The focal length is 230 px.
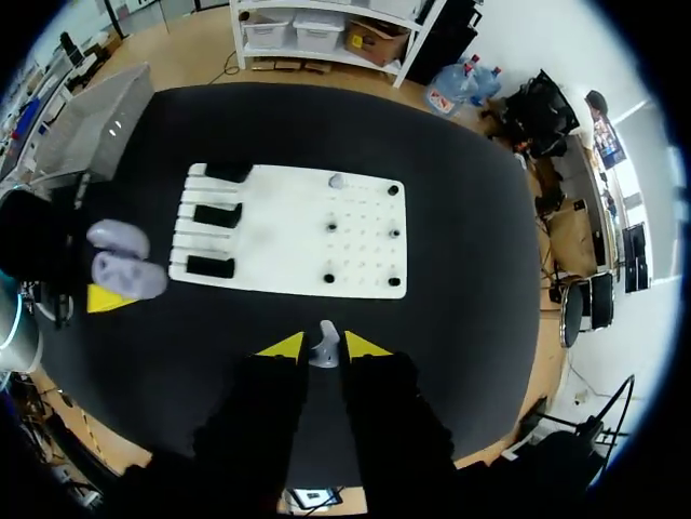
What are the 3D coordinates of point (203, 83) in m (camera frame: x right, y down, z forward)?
(-0.898, -1.174, 1.077)

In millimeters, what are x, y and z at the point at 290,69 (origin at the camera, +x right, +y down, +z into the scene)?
(-287, -1266, 1196)

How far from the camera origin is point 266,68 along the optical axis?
3.734ft

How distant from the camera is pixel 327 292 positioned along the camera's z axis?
260mm

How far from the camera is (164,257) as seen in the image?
238 millimetres

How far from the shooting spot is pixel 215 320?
23.9 cm

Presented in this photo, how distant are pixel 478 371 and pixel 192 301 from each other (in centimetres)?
43.6

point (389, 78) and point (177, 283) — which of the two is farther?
point (389, 78)

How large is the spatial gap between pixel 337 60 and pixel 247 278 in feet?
5.170

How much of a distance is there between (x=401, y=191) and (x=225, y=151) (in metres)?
0.252

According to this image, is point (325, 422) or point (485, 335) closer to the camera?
point (325, 422)

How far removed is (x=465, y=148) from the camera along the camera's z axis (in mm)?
347

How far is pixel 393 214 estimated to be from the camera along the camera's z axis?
0.949ft

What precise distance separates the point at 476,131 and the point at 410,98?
0.616 metres

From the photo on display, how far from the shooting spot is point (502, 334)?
0.982 ft

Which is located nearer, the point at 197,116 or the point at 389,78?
the point at 197,116

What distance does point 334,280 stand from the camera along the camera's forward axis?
25.4 centimetres
